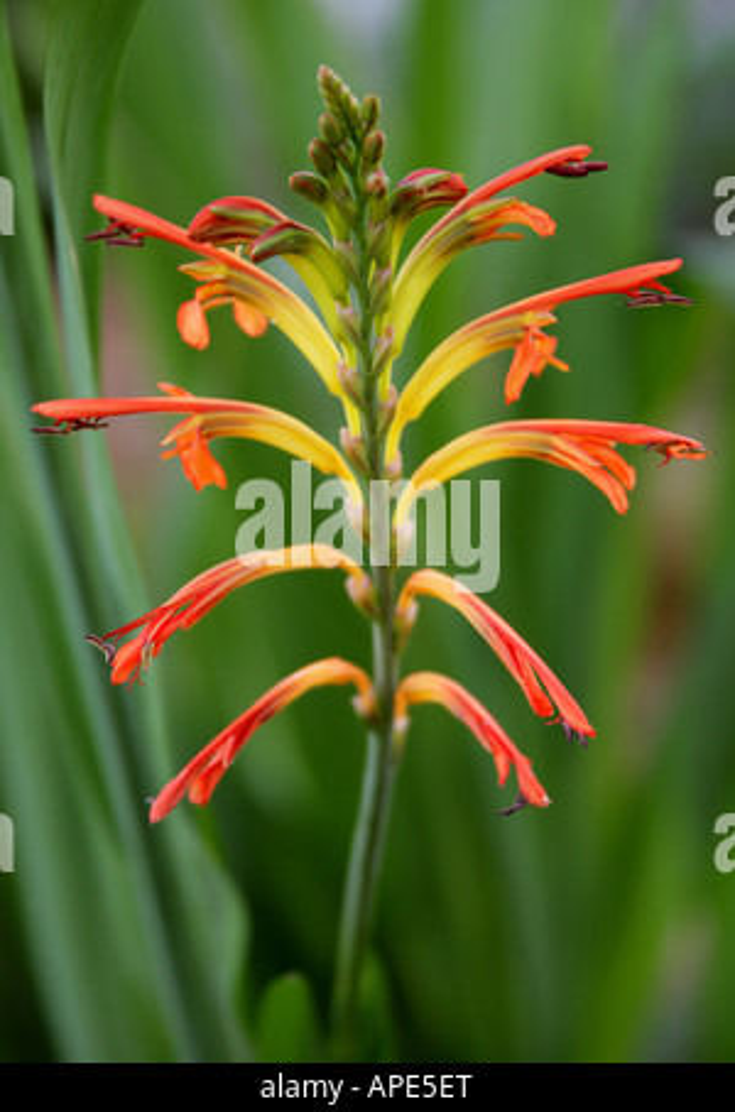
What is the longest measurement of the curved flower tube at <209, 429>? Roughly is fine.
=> roughly 49 mm
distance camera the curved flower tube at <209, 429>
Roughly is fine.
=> roughly 266 mm
